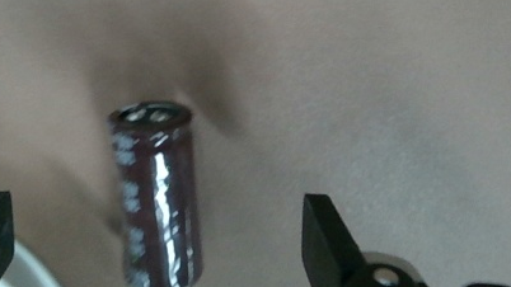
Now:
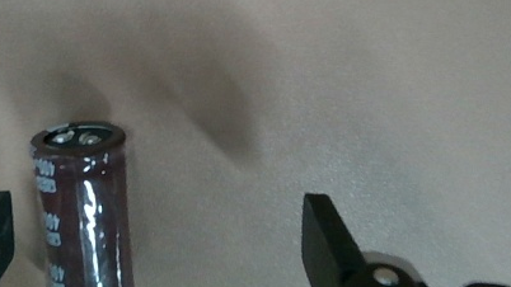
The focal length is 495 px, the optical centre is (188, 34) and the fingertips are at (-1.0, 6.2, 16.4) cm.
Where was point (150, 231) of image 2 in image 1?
[214, 200]
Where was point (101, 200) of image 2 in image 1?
[172, 171]
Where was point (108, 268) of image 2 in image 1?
[179, 233]
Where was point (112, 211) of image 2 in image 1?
[182, 181]
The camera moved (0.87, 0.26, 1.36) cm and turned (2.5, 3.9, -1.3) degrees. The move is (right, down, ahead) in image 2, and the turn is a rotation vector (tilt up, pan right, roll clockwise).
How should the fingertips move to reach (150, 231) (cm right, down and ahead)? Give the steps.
In image 1: (214, 200)
Lens distortion: small
Without the rotation = (214, 200) rotated by (-2.5, -3.9, 1.3) degrees = (176, 224)
Parallax in x = 176 - 150 = 26 px
Pixels from centre = 176 - 188 = -12 px
Depth = (focal length * move right - pixels from centre * move ahead) / parallax = (495 * 0.87 - (-12) * 1.36) / 26 = (430.65 - (-16.32)) / 26 = 446.97 / 26 = 17.2 cm
Right of the camera = (x - centre x) * depth / focal length = (150 - 188) * 17.2 / 495 = -1.3 cm
Down from the camera = (y - centre y) * depth / focal length = (231 - 34) * 17.2 / 495 = 6.8 cm
From the fingertips = (right, down, depth) - fingertips = (-1.3, 6.8, 17.2) - (-1.0, 6.2, 16.4) = (-0.3, 0.6, 0.8) cm
Between the fingers? maybe
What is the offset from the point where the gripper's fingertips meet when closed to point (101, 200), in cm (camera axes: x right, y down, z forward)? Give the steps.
In image 1: (172, 171)
Lens distortion: small
Without the rotation = (172, 171) rotated by (-2.5, -3.9, 1.3) degrees = (134, 194)
Parallax in x = 134 - 101 = 33 px
Pixels from centre = 134 - 188 = -54 px
Depth = (focal length * move right - pixels from centre * move ahead) / parallax = (495 * 0.87 - (-54) * 1.36) / 33 = (430.65 - (-73.44)) / 33 = 504.09 / 33 = 15.3 cm
Right of the camera = (x - centre x) * depth / focal length = (101 - 188) * 15.3 / 495 = -2.7 cm
Down from the camera = (y - centre y) * depth / focal length = (200 - 34) * 15.3 / 495 = 5.1 cm
From the fingertips = (right, down, depth) - fingertips = (-2.7, 5.1, 15.3) - (-1.0, 6.2, 16.4) = (-1.7, -1.1, -1.1) cm
Between the fingers? maybe
